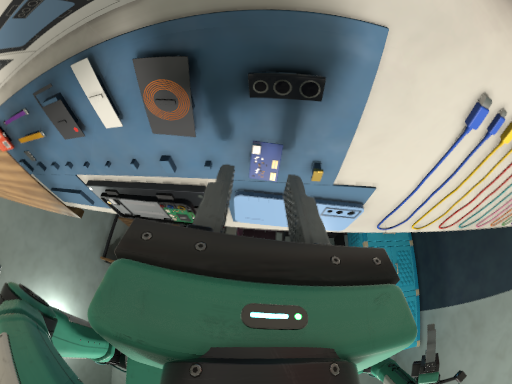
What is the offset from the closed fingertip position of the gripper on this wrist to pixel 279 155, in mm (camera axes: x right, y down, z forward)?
(17, -23, 15)

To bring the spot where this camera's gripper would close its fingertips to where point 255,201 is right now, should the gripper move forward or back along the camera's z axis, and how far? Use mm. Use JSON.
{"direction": "forward", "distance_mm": 83}

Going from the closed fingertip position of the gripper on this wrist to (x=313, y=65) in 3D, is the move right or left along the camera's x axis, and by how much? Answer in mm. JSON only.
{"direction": "right", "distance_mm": 33}

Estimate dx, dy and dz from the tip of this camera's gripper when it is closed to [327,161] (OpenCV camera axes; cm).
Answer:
(6.4, -2.0, 2.4)

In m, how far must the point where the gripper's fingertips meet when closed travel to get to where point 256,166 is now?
0.026

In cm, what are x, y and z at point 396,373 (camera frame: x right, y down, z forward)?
(41.0, 53.0, 35.5)

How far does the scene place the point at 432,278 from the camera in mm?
1322

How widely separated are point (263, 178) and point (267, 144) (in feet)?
0.107

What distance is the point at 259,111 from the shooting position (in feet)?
0.489

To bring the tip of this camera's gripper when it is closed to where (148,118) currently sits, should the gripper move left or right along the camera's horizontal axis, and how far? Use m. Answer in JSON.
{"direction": "left", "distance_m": 0.089}

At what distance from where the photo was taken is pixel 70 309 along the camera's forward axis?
1.235 meters

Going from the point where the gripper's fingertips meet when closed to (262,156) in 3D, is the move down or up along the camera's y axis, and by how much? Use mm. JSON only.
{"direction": "up", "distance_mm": 22}

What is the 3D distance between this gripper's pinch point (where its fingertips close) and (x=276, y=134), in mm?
40

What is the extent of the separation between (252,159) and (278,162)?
0.90 inches

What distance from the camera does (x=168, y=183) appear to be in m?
0.252

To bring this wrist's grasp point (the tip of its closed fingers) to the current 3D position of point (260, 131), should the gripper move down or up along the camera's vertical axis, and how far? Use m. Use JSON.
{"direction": "up", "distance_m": 0.040}

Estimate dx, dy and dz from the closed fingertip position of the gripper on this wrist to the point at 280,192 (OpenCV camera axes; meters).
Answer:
(0.025, 0.009, 0.078)

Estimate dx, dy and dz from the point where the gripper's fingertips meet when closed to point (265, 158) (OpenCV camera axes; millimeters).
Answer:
(5, -20, 18)

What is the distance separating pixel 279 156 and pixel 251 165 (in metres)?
0.026

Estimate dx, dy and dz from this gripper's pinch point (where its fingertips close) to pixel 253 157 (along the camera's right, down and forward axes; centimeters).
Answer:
(-0.5, -2.1, 1.8)
